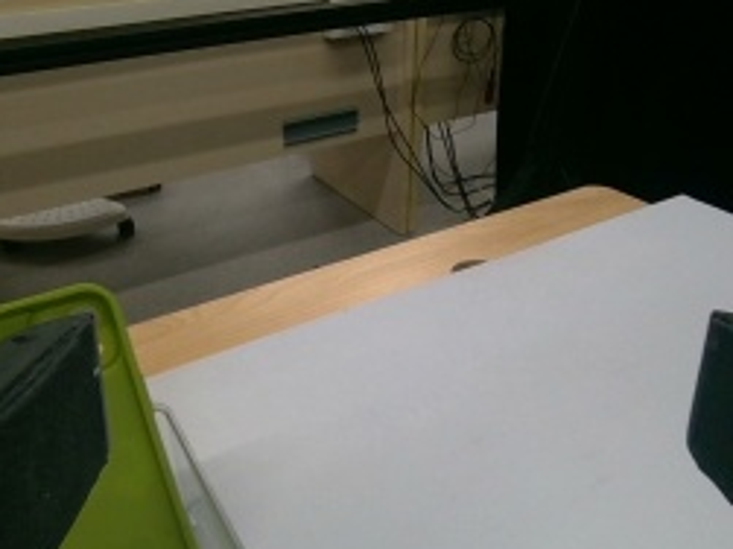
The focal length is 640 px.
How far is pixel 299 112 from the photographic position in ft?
5.13

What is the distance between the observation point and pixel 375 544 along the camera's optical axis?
12.28 inches

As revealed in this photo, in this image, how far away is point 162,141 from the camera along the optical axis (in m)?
1.42

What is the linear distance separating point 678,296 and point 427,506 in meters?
0.29

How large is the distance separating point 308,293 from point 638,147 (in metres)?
1.15

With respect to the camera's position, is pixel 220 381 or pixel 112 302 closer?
pixel 112 302

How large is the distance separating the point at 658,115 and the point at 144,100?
1.09m

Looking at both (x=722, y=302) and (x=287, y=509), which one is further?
(x=722, y=302)

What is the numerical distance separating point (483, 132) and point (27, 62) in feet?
4.24

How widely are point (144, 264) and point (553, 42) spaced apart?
119.6 centimetres

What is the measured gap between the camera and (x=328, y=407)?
39.6 centimetres

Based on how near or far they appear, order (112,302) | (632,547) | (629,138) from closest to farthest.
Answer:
(112,302)
(632,547)
(629,138)

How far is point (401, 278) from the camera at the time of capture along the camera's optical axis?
1.828 ft

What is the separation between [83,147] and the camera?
1.33 metres

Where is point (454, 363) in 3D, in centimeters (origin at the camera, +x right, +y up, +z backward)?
(5.9, -6.1, -43.4)

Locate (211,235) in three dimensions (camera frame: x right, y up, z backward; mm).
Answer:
(-475, 120, -1923)

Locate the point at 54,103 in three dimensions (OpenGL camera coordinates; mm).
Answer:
(-637, 348, -1265)

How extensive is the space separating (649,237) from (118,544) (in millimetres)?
508

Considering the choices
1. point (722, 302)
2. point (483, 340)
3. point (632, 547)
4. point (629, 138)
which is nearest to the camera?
point (632, 547)

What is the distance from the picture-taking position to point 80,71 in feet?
4.14

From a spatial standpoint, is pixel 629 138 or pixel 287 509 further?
pixel 629 138

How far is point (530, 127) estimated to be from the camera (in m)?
1.54

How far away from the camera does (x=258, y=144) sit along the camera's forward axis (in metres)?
1.55
